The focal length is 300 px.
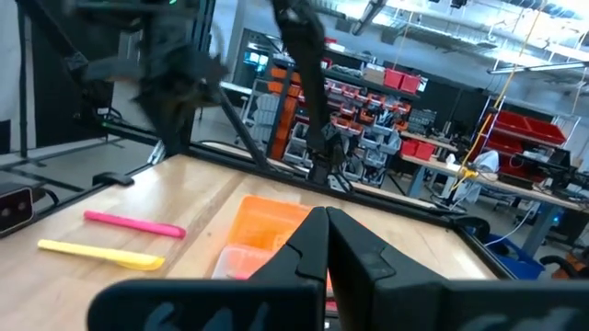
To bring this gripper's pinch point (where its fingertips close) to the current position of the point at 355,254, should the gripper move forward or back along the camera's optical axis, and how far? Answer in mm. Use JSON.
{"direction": "back", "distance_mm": 40}

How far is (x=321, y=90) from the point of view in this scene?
24.61 inches

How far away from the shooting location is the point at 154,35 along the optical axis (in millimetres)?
358

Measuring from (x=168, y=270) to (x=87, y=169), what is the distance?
2.450 metres

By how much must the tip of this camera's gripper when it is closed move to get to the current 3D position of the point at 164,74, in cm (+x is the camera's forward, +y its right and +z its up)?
(25.3, -17.2, 13.2)

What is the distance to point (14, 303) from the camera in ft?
0.874

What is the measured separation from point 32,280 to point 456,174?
247.0cm

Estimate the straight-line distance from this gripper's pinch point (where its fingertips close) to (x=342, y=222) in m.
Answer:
0.020

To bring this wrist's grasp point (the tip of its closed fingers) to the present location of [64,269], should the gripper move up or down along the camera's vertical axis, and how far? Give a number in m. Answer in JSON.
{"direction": "down", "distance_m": 0.092}

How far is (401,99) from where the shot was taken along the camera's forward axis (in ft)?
7.246

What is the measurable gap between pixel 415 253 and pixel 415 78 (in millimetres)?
1875

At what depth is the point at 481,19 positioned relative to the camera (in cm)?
399.7

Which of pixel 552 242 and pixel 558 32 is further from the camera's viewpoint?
pixel 558 32

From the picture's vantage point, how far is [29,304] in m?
0.269

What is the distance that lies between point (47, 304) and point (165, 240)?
145 millimetres

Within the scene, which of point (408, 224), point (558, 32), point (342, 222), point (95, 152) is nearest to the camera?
point (342, 222)

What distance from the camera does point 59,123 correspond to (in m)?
2.403

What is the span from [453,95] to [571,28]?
5.044 ft

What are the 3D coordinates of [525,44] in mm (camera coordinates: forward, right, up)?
(3985, 3114, 1655)

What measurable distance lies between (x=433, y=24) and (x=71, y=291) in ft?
16.685

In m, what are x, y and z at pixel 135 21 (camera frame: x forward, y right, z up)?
(0.357, -0.195, 0.176)

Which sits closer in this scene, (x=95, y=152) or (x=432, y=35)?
(x=95, y=152)

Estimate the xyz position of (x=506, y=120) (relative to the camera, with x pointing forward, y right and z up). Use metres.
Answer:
(3.552, 2.539, 0.552)

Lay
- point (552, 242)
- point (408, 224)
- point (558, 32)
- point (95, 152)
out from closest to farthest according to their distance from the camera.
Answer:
point (408, 224) → point (95, 152) → point (552, 242) → point (558, 32)

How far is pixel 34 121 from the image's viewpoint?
2.206m

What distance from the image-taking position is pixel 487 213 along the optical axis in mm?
3464
